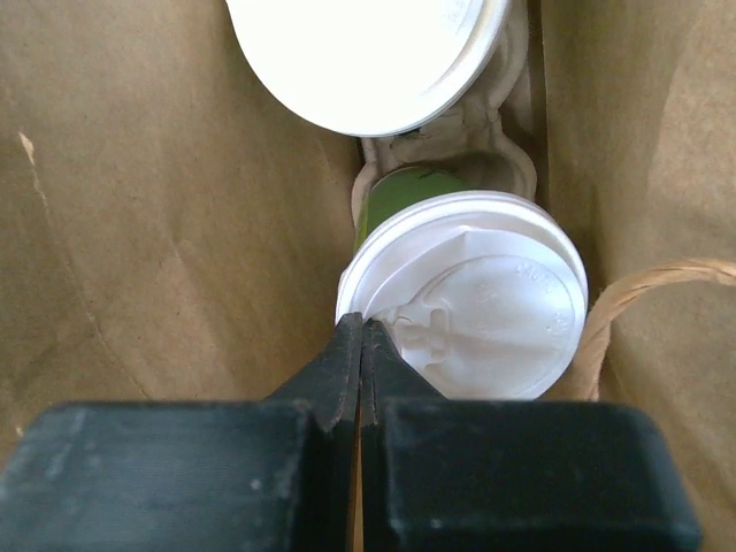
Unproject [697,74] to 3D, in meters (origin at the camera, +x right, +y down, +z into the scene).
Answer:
(0.068, -0.042, 0.092)

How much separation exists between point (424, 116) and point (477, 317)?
0.066 meters

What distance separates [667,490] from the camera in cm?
3.1

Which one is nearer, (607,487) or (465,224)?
(607,487)

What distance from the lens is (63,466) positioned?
0.031 m

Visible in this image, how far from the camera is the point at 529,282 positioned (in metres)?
0.143

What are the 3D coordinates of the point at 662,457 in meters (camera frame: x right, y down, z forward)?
(0.021, 0.013, 0.033)

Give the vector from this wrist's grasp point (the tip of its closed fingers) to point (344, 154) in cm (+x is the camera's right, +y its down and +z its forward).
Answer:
(-1.1, -8.3, 9.2)

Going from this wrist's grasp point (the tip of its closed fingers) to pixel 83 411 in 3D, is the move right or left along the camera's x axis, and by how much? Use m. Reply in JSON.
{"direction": "left", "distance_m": 0.019}

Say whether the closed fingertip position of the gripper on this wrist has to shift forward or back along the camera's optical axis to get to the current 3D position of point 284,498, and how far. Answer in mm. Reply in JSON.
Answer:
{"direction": "back", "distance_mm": 117}

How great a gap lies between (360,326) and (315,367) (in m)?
0.036

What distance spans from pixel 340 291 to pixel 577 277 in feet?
0.250

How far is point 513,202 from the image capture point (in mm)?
140

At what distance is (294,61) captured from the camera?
13.6cm

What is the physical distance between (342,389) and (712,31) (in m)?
0.100

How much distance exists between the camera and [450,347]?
0.491 ft

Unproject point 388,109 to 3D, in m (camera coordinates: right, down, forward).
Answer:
(0.006, -0.051, 0.140)

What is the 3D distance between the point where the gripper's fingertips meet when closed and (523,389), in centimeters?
6.0

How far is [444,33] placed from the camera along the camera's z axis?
0.131m

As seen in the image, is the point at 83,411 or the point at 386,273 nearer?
the point at 83,411

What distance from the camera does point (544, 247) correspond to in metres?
0.137

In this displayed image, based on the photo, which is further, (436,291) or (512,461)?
(436,291)

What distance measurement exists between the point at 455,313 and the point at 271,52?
0.099 metres

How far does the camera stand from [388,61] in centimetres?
13.5
